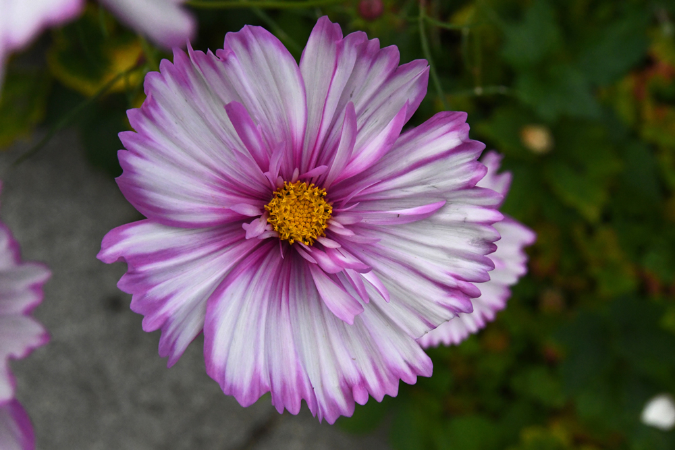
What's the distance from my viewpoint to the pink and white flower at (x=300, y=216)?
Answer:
14.2 cm.
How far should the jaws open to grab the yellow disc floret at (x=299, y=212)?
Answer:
1.2 cm.
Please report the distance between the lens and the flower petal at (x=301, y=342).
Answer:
13.9 cm.
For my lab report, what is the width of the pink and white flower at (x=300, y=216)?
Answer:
7.4 cm.
